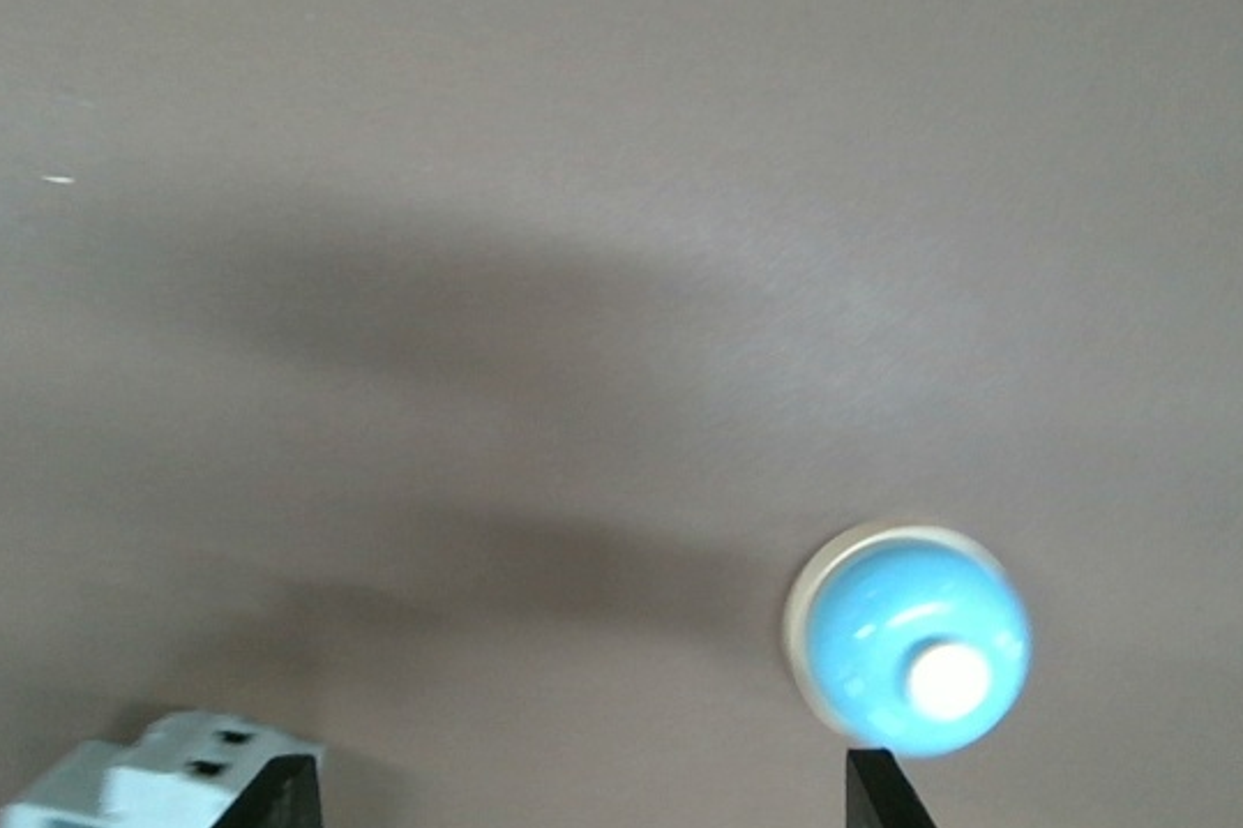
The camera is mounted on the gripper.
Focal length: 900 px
**What width must the gripper clear to close on the bell near (912, 637) (cm)?**
about 6.5cm

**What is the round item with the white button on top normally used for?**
It is normally pressed to make a ringing sound and get someone's attention.

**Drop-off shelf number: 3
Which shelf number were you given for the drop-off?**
The drop-off is shelf number 3.

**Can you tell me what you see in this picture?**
I see a shiny blue call bell with a white button and, at the lower left, part of a pale block with two dark slots, both on a plain grey-brown surface, with the dark tips of my gripper at the bottom edge.

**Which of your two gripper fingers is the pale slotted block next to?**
The pale slotted block is next to my left gripper finger.

